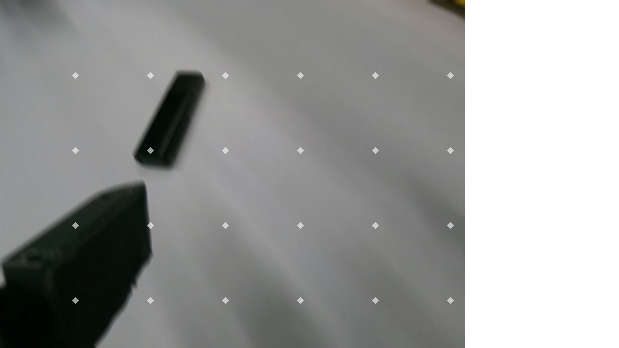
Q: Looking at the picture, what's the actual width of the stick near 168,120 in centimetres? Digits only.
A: 1.8
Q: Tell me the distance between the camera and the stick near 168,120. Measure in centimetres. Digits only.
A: 16.5
